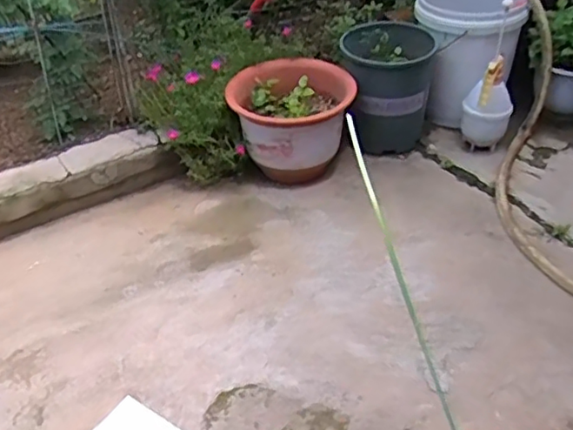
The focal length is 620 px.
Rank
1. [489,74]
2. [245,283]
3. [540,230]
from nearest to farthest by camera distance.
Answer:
1. [245,283]
2. [540,230]
3. [489,74]

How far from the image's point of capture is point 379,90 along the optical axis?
5.787 ft

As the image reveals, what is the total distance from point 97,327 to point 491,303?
0.886m

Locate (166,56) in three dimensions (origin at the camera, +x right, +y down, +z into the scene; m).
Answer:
(-0.343, -0.454, 1.748)

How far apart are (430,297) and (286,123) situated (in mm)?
565

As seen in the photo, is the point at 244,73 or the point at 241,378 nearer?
the point at 241,378

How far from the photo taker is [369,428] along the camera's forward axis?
1.174 metres

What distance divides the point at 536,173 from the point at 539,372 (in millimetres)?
721

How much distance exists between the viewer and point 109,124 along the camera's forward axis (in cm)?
179.0

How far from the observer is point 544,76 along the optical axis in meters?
1.988

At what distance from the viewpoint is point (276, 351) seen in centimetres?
129.0

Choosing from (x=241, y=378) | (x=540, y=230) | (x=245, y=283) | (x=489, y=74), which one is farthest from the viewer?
(x=489, y=74)

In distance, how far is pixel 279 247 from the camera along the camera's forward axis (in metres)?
1.599

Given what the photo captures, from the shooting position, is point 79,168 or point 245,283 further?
point 79,168

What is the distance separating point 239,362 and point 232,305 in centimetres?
15.5

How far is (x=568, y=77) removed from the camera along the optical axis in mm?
1948

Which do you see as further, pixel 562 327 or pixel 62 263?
pixel 62 263

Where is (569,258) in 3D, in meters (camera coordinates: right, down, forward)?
(0.686, 0.105, 1.527)

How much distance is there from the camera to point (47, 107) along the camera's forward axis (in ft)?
5.554

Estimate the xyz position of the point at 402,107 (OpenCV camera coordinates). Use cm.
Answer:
(33.9, -31.6, 182.7)

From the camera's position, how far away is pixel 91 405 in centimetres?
119.9

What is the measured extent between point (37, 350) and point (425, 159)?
1205 mm

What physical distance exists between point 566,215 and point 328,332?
0.787 m
